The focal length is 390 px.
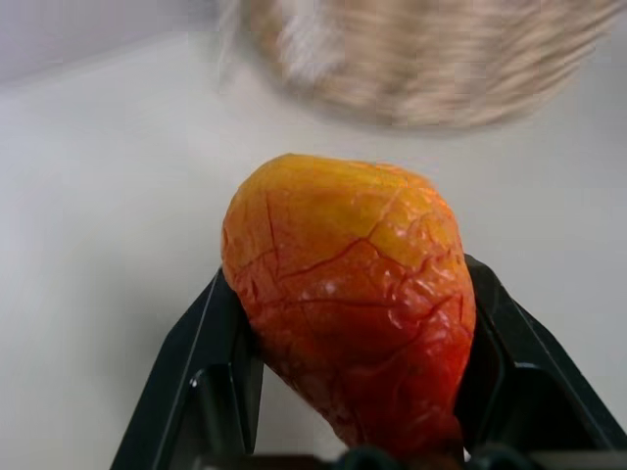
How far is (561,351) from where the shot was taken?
0.063 meters

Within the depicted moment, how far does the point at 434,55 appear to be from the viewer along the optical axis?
0.503ft

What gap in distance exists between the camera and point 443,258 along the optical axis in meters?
0.062

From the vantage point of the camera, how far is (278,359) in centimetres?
6.6

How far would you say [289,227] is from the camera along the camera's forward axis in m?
0.063

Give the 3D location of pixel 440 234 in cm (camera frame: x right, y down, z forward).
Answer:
(2.1, 0.0, 6.3)

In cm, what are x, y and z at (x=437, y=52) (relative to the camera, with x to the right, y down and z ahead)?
(4.9, -7.3, 15.3)

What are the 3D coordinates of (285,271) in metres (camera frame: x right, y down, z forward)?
(-0.004, 0.006, 0.063)

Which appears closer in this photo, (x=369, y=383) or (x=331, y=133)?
(x=369, y=383)

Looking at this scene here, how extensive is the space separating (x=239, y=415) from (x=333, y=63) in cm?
14.4

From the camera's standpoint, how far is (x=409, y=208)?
0.062m

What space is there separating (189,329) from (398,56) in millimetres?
136

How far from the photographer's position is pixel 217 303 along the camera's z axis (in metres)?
0.072

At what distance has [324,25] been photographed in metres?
0.152

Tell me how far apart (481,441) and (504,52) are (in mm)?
154

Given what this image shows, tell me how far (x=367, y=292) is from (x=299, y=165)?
0.025 meters

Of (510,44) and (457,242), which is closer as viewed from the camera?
(457,242)

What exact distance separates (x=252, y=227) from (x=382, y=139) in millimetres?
141

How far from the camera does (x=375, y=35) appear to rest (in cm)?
14.9

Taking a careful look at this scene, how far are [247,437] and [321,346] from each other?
2.4 centimetres

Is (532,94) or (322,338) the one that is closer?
(322,338)
